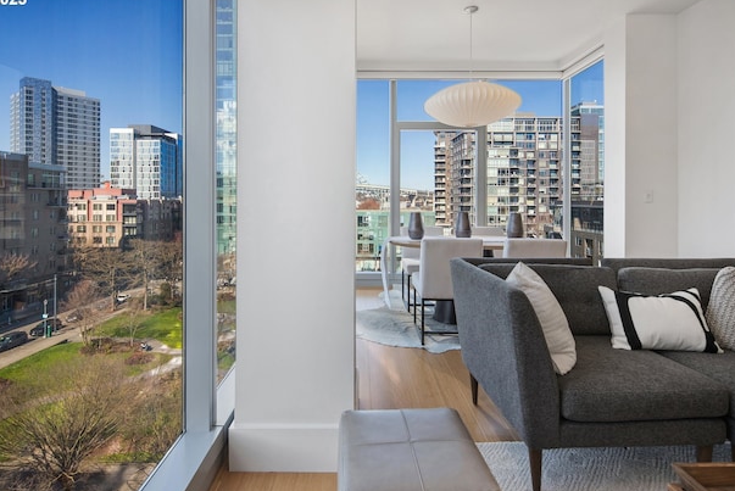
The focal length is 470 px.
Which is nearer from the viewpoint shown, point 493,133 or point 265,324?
point 265,324

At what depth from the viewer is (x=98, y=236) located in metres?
1.17

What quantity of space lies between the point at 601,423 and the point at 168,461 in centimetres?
158

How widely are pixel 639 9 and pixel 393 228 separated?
11.8 ft

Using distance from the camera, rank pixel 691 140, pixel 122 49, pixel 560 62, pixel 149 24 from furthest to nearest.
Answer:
pixel 560 62
pixel 691 140
pixel 149 24
pixel 122 49

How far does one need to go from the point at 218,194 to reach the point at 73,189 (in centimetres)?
97

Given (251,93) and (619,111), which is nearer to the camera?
(251,93)

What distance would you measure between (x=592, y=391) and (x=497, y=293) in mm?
488

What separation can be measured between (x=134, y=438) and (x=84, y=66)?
3.49ft

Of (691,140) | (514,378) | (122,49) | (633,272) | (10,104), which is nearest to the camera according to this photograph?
(10,104)

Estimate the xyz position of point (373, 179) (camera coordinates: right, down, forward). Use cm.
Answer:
(8, -90, 648)

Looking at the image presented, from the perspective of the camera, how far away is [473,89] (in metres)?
4.63

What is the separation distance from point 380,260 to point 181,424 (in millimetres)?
4267

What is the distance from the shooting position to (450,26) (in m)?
4.87

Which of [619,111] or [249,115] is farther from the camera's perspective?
[619,111]

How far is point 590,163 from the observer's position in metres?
5.62

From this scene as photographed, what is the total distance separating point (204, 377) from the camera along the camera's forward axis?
1.91m

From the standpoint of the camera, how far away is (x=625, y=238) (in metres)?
4.60

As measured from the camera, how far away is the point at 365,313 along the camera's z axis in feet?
16.1

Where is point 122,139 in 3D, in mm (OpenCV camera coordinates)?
(-675, -292, 1293)

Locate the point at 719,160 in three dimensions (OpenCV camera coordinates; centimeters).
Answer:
(296, -72, 402)

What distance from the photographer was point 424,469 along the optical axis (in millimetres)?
1181

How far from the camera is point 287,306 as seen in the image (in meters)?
1.93
